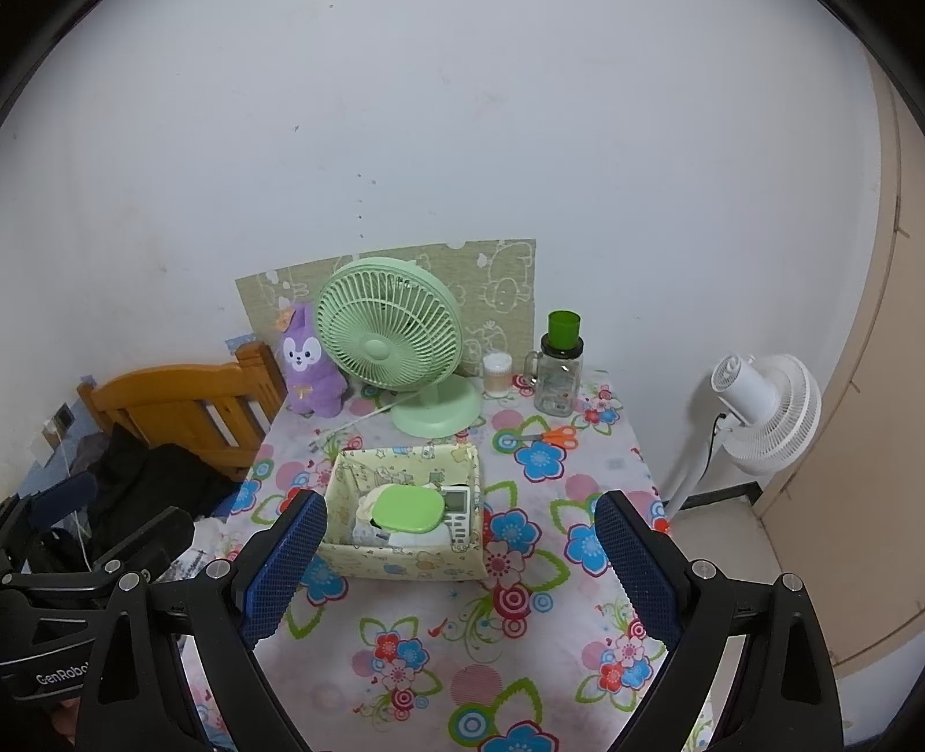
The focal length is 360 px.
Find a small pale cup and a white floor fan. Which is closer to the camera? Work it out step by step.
Small pale cup: pixel (498, 373), depth ≈ 65.3 cm
White floor fan: pixel (763, 405), depth ≈ 55.0 cm
Compare the depths: 55.0 < 65.3
Closer to the camera: white floor fan
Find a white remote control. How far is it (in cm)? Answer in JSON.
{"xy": [461, 512], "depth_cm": 46.9}
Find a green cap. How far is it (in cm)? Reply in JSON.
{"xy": [565, 330], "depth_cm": 52.9}
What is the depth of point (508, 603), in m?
0.385
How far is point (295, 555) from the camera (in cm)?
9.1
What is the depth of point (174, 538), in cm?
9.7
